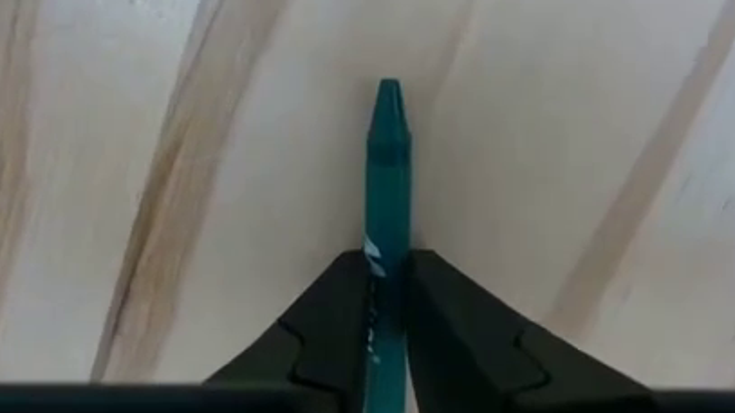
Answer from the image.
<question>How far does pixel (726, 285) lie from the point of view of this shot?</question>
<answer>0.096 m.</answer>
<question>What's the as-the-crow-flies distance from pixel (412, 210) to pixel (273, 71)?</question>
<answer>0.031 m.</answer>
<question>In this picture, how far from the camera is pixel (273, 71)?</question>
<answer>0.090 m.</answer>
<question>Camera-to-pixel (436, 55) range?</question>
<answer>0.089 m.</answer>
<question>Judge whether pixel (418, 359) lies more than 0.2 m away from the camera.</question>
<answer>No.</answer>
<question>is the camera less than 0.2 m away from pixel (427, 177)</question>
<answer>Yes.</answer>
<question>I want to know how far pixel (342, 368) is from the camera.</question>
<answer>0.064 m.</answer>
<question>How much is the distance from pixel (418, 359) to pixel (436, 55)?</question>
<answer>0.047 m.</answer>
